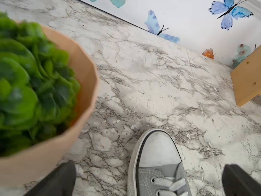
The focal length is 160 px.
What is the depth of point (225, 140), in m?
0.360
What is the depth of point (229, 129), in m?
0.387
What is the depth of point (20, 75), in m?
0.113
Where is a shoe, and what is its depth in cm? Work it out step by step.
Location: (161, 187)
Endpoints: (127, 189), (184, 172)
Size in pixels = √((184 − 127)² + (189 − 172)²) = 59 px
Actual size ≈ 8.7 cm
Distance from the camera = focal length × actual size / size in pixels = 160 × 8.7 / 59 = 23.6 cm
